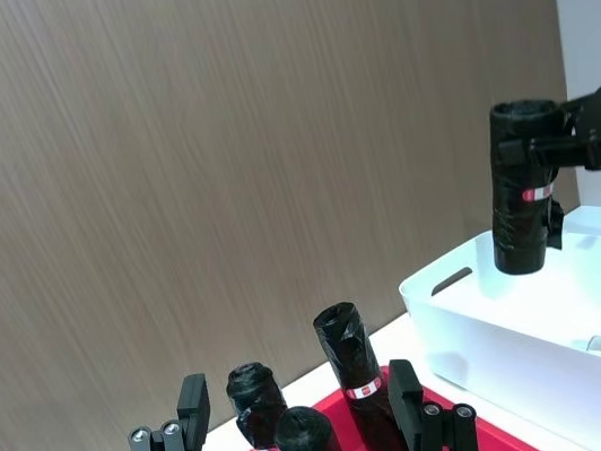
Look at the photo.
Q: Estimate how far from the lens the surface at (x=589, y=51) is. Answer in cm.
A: about 73.5 cm
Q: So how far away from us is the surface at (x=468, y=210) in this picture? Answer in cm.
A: about 72.9 cm
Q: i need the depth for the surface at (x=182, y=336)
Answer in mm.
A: about 527 mm
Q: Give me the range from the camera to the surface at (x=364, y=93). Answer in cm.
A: about 61.2 cm
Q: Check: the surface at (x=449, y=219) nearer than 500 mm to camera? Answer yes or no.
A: no
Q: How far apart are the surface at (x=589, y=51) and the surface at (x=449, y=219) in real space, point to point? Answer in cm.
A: about 35.3 cm
